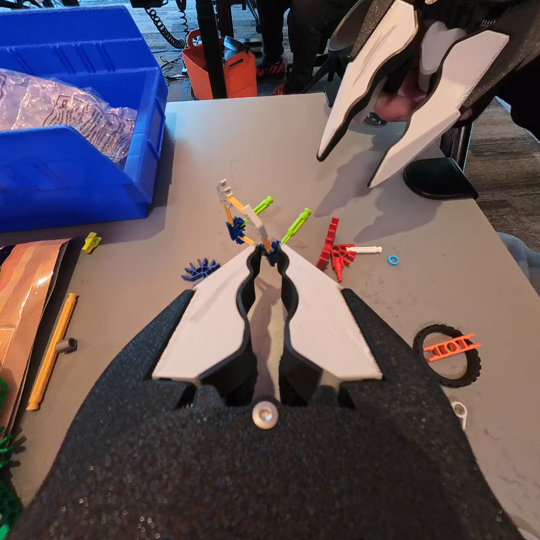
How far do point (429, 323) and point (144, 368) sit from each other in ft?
0.679

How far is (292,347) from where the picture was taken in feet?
0.233

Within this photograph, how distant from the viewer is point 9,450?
0.456ft

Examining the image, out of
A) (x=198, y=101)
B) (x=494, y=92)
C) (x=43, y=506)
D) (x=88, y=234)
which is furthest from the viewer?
(x=198, y=101)

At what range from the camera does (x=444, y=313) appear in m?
0.190

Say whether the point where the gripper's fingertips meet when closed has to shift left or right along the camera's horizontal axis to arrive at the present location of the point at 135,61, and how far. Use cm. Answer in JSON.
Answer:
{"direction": "left", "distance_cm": 16.0}

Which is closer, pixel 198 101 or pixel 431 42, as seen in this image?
pixel 431 42

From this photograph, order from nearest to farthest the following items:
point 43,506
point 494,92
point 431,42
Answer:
point 43,506
point 494,92
point 431,42

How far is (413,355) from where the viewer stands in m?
0.068

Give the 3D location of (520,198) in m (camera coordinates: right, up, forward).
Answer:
(1.306, 0.371, 1.183)

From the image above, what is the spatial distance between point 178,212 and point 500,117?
2285mm

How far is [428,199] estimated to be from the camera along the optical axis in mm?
248

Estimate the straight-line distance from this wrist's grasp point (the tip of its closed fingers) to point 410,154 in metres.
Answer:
0.117

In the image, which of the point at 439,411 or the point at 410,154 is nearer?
the point at 439,411

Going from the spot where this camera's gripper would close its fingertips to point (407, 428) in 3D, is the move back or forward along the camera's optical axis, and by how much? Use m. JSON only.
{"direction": "back", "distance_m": 0.099}

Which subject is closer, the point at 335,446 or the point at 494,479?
the point at 335,446

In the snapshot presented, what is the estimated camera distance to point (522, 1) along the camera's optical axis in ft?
0.408

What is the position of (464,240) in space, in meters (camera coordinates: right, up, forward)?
(0.192, 0.029, 0.223)

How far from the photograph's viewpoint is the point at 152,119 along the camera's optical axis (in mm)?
237

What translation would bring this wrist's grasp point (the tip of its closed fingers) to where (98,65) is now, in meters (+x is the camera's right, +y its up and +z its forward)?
(-0.204, 0.227, 0.117)

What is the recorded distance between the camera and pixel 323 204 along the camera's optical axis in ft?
0.807

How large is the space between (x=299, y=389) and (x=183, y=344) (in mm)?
41

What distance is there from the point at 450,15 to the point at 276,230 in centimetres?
18.5

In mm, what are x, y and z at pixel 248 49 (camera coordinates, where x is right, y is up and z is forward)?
(-129, 1312, 1345)

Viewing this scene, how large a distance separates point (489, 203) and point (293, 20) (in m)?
1.376

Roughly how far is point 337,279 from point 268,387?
0.106 m

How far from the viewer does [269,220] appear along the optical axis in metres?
0.237
